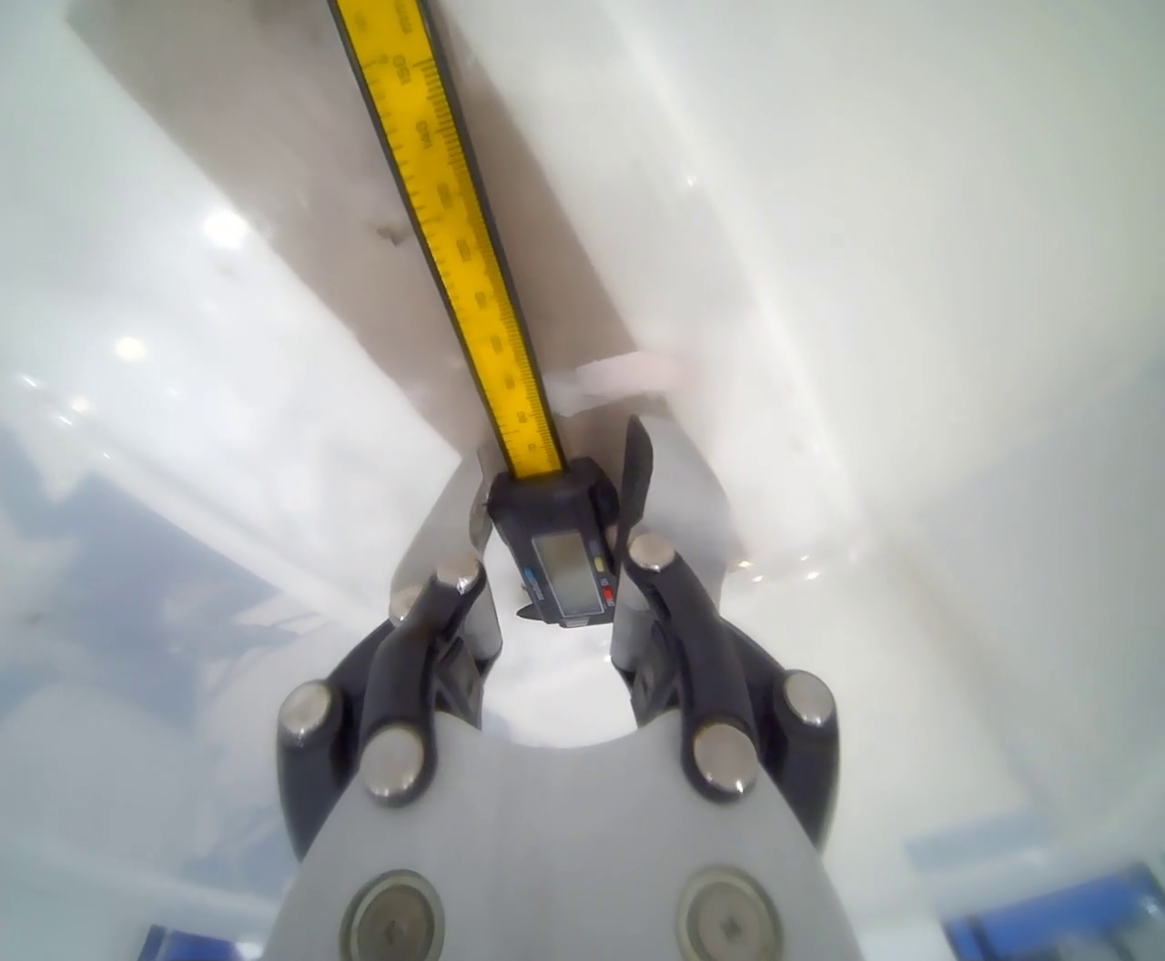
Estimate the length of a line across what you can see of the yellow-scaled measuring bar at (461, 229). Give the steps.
Real span ≈ 1.4 cm
Edges: (422, 243), (490, 219)
Apparent span = √((490 − 422)² + (243 − 219)²) = 72 px
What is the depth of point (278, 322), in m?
0.10
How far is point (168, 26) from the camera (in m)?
0.07
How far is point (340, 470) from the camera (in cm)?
12.4
